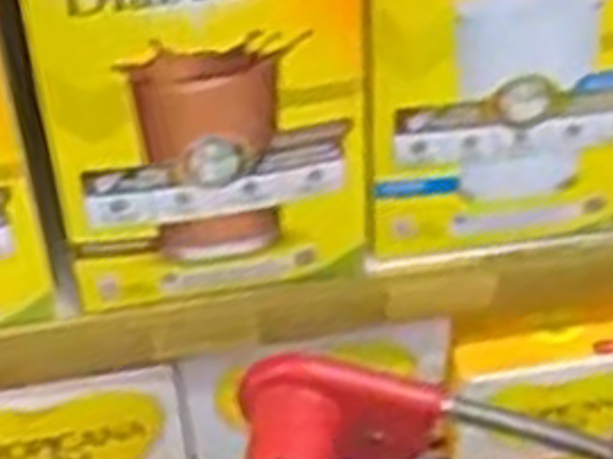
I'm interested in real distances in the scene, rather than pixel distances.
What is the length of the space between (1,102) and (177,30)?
8.0cm

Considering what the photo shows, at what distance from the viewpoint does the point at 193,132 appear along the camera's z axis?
2.185ft

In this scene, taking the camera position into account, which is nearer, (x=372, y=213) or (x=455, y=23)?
(x=455, y=23)

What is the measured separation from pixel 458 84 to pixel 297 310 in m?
0.144

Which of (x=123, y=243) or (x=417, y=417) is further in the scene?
(x=123, y=243)

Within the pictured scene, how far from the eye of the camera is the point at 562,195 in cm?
73.8

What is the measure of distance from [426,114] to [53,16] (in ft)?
0.580

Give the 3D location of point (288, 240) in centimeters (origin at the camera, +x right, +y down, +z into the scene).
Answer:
(-0.8, 0.5, 72.3)

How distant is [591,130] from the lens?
2.347 feet

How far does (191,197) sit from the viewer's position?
694 millimetres

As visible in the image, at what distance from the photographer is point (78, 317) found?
732 millimetres

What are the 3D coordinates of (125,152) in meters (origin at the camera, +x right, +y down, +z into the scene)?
(-0.078, -0.033, 0.669)

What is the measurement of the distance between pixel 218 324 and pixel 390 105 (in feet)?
0.471

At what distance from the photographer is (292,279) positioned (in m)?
0.738

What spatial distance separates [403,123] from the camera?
27.29 inches

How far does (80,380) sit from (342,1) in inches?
9.45

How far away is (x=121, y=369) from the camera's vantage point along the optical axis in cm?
75.7

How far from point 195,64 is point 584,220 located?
0.220m

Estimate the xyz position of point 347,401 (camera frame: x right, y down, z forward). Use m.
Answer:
(0.016, 0.069, 0.625)

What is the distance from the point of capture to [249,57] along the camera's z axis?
64.6cm
